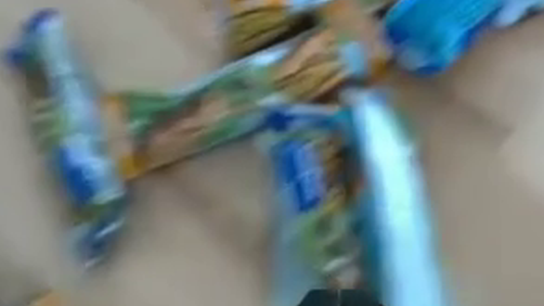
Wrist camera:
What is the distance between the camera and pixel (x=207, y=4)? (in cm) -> Roughly 31.3 cm from the viewpoint.
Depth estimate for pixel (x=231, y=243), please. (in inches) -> Looks like 10.1 in.
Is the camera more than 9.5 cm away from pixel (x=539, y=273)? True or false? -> True
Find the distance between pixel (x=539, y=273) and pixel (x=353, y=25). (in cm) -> approx 12.1 cm
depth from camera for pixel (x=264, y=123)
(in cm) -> Close to 26.0 cm.
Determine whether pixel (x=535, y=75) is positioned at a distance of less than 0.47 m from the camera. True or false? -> True
